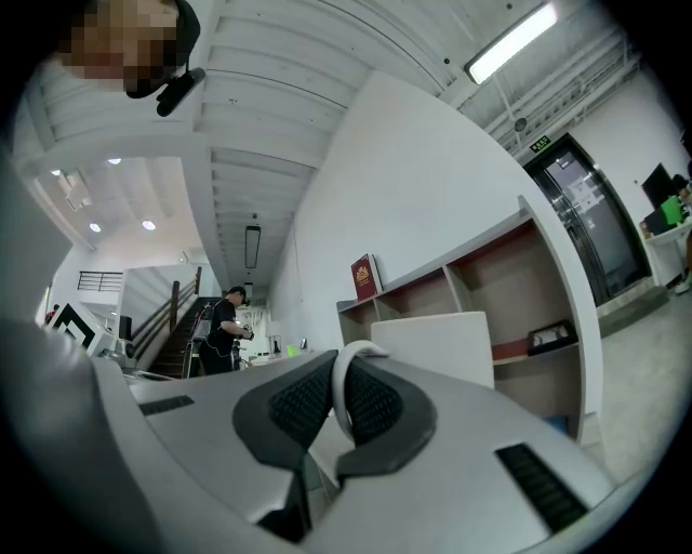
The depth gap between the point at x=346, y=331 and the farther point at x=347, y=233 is 0.189 meters.
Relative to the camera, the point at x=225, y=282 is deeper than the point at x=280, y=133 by 2.267 meters.
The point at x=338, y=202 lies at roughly 1.148 meters from the camera.
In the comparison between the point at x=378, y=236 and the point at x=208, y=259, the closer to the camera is the point at x=378, y=236.
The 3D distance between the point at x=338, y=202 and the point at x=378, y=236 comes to 0.531 meters.
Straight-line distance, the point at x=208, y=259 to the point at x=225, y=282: 1.124 meters.
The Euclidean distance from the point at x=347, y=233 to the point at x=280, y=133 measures 1.094 meters.
